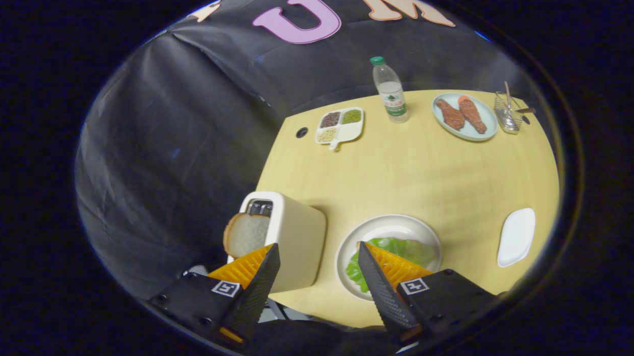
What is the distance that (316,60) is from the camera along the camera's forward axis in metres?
0.496

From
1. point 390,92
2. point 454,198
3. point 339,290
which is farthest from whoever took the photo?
point 390,92

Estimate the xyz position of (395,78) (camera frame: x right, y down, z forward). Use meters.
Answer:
(0.180, -0.270, 0.289)

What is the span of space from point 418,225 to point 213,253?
2.915 feet

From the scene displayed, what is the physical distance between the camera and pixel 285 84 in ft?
2.080

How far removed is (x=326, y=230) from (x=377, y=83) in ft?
1.387

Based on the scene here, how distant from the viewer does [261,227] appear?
25.6 cm

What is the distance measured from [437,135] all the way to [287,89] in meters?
0.647

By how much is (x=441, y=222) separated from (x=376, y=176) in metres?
0.193

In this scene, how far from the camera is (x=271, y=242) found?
22.7 cm

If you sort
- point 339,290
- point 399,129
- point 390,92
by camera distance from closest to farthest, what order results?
point 339,290
point 390,92
point 399,129

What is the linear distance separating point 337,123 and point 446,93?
0.399m

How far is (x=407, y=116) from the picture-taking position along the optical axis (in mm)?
396

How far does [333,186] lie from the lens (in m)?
0.426

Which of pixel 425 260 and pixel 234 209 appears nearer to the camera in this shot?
pixel 425 260

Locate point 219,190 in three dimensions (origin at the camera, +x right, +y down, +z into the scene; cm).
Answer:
(-44.8, 6.3, 66.9)

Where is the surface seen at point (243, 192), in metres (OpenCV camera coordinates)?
(-0.366, 0.081, 0.767)

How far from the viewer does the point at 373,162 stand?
0.402 m

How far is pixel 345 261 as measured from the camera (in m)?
0.295

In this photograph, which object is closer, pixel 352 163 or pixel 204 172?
pixel 352 163

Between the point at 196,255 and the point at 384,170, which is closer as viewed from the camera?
the point at 384,170

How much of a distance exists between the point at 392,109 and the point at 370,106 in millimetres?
168

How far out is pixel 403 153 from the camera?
1.214 ft
